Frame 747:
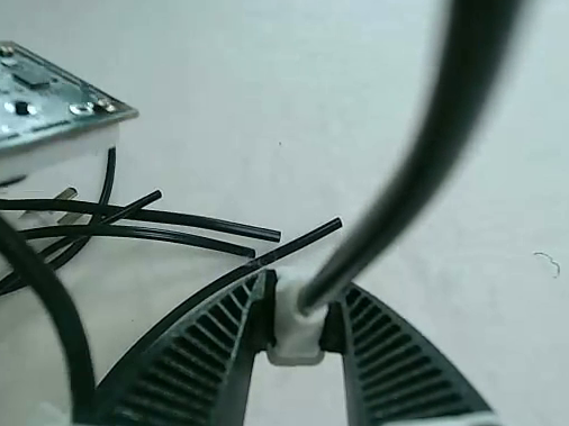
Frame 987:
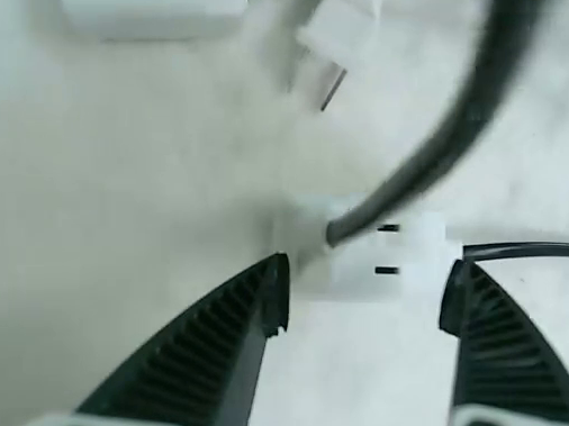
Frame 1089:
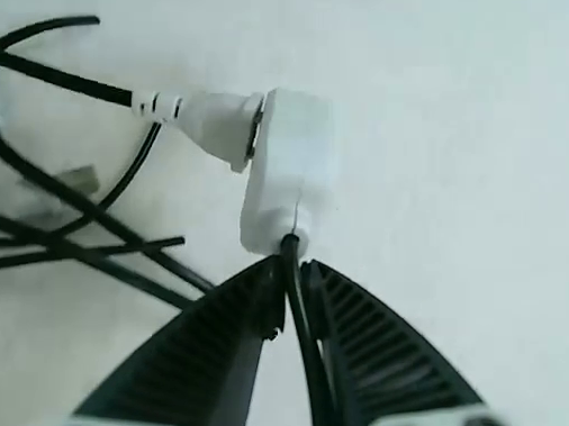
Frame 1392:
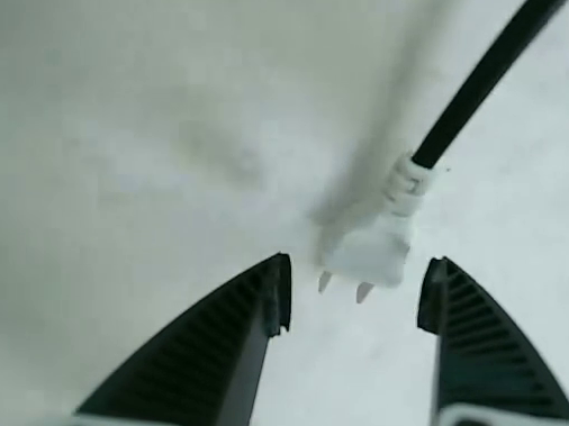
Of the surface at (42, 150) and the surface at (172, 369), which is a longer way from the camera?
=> surface at (42, 150)
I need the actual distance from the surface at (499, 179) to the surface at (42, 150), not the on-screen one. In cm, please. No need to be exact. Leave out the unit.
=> 12
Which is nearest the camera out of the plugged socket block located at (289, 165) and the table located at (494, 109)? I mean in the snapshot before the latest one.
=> plugged socket block
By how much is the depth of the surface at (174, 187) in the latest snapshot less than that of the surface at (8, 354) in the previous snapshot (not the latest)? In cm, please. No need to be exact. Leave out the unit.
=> 6
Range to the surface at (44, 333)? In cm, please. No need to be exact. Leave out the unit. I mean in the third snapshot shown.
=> 20
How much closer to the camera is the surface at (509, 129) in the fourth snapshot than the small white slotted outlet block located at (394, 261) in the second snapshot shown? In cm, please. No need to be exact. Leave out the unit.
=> 3
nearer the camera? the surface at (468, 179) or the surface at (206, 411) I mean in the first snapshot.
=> surface at (206, 411)
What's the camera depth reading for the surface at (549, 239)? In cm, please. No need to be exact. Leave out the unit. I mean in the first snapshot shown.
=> 24
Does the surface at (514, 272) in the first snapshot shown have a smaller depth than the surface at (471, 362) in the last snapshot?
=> No
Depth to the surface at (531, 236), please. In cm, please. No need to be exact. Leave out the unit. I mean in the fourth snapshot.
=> 13
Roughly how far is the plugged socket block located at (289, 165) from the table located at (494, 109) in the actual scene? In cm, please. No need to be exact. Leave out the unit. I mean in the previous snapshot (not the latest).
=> 19
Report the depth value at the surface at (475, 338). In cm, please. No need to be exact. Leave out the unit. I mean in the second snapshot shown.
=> 10
